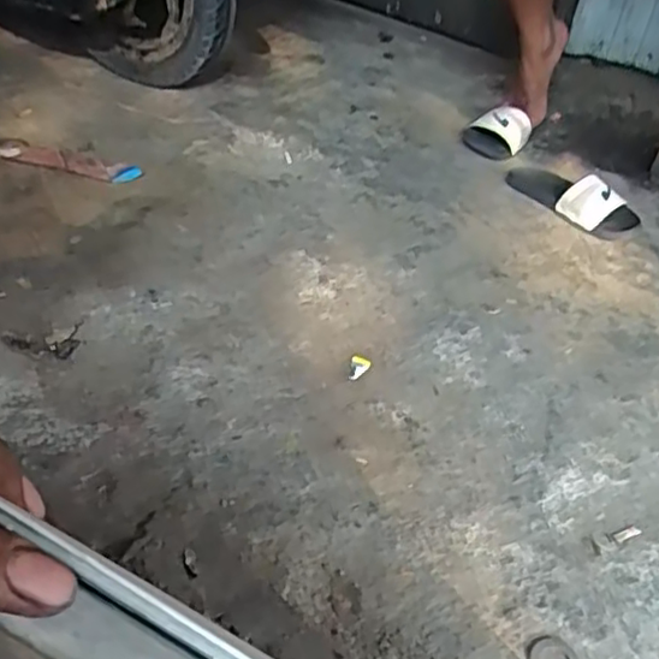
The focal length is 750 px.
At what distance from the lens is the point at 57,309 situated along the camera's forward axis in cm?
100.0

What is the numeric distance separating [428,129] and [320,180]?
0.293 meters

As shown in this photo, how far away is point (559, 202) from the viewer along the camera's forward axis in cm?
125.0

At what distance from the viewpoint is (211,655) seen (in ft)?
0.544

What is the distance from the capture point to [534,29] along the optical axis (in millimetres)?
1345

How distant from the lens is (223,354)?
3.116 ft

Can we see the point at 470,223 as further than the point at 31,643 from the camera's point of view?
Yes

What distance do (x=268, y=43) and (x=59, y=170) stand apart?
0.733 meters

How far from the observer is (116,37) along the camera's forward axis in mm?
1485

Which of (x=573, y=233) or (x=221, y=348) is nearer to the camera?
(x=221, y=348)

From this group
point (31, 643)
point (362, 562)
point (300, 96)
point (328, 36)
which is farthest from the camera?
point (328, 36)

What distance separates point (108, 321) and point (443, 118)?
0.863 meters

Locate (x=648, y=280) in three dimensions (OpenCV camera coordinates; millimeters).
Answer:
(472, -70, 1127)

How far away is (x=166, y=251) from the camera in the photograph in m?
1.125

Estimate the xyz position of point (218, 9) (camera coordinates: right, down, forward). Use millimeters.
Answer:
(-191, -546, 1313)

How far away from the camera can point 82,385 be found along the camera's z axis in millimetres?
901

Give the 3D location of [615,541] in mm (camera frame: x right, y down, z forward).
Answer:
(294, 219, 764)

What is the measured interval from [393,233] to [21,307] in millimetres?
563

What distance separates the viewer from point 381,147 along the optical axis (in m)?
1.421

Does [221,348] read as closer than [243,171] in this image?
Yes

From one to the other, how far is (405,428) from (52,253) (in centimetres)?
60.8

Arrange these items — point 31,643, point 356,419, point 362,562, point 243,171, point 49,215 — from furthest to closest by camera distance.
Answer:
1. point 243,171
2. point 49,215
3. point 356,419
4. point 362,562
5. point 31,643

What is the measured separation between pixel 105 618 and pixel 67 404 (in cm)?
75.4
